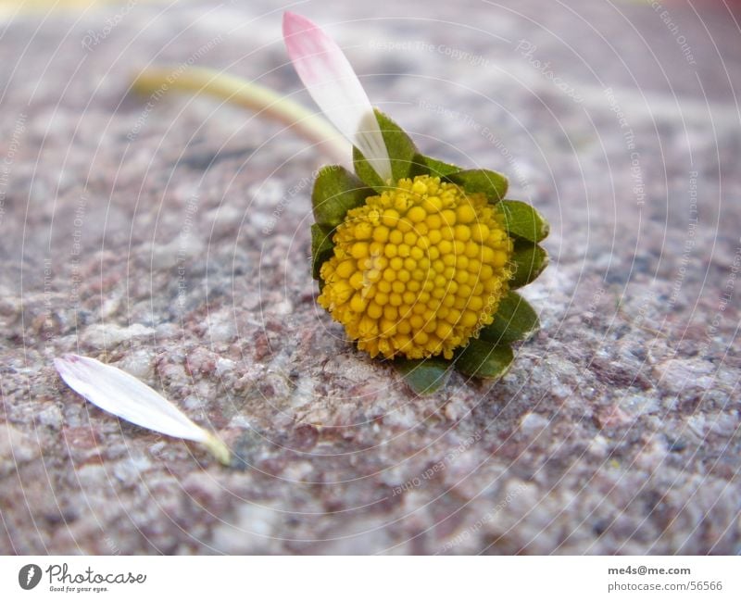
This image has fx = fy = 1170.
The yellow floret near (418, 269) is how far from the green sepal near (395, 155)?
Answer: 5 mm
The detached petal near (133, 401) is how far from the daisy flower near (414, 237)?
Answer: 13 mm
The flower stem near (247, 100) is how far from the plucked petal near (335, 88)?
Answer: 17 mm
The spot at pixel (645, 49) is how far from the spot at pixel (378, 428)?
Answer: 40 mm
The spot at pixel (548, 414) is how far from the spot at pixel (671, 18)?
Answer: 38 mm
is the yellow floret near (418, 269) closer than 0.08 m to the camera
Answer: yes
